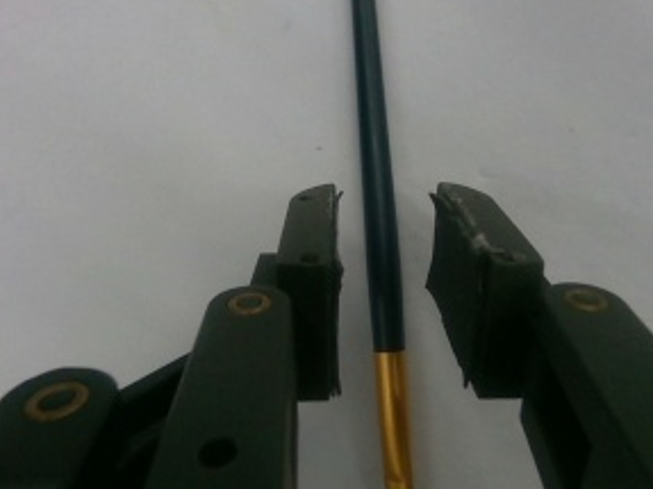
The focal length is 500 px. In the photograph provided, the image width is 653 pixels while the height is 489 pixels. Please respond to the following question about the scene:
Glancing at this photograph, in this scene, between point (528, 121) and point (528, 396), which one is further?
point (528, 121)

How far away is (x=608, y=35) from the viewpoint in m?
0.12

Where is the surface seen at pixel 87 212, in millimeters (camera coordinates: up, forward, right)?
(8, 132, -62)

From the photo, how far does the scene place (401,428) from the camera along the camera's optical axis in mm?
116

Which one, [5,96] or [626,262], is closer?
[626,262]

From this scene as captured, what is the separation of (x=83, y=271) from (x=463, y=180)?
100 millimetres

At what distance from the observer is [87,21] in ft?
0.43

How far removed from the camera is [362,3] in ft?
0.40

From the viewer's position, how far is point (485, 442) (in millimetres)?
118

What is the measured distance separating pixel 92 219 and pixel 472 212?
0.321 feet

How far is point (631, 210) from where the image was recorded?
4.50 inches

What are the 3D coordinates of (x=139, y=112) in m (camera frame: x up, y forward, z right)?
(0.034, 0.130, -0.048)

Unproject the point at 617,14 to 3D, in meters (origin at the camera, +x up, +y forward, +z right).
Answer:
(0.056, 0.115, 0.071)

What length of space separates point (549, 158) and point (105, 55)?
11.6cm

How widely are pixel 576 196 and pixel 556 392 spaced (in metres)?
0.06

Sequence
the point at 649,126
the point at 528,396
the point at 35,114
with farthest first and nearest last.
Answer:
1. the point at 35,114
2. the point at 649,126
3. the point at 528,396

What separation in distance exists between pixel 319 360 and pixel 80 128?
0.10m

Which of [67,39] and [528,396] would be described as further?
[67,39]

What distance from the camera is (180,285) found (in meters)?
0.13

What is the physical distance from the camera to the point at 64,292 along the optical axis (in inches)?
5.22

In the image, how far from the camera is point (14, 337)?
0.13 m

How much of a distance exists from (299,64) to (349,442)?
9.5 cm

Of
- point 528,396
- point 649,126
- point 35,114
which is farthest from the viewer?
point 35,114
